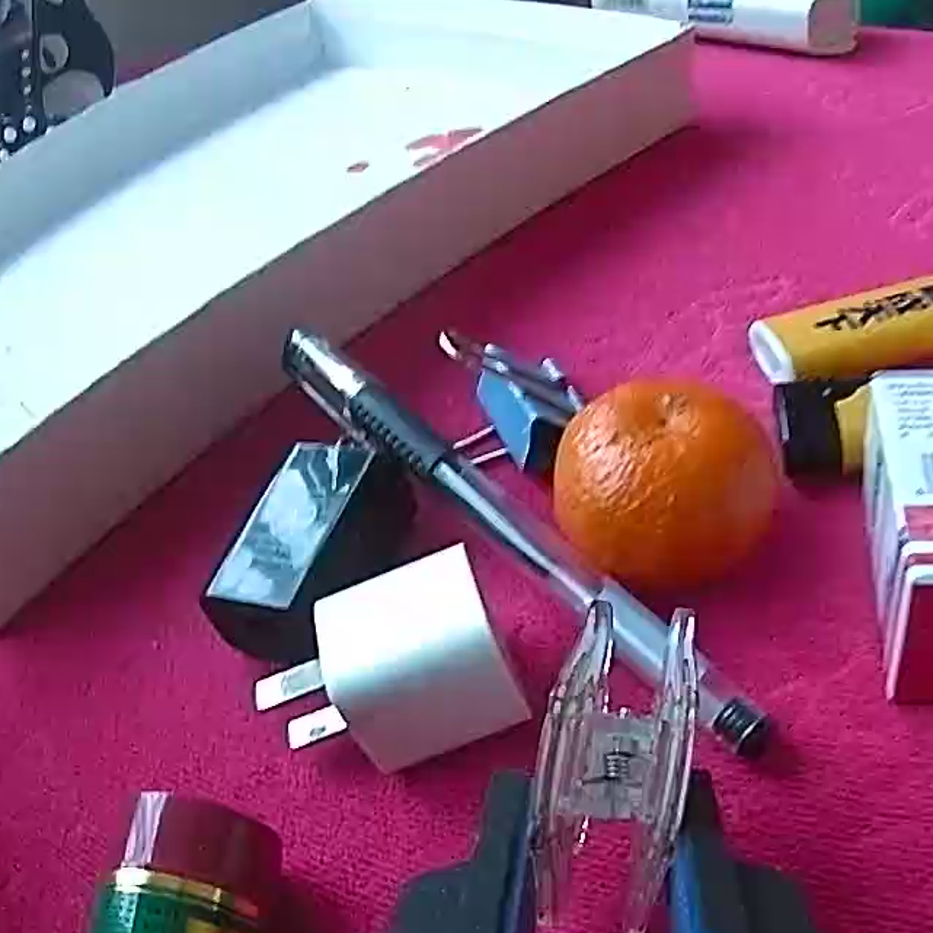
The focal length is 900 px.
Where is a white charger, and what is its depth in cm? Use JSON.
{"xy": [419, 679], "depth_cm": 13.9}
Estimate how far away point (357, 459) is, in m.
0.18
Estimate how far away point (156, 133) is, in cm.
37.5
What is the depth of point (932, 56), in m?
0.35
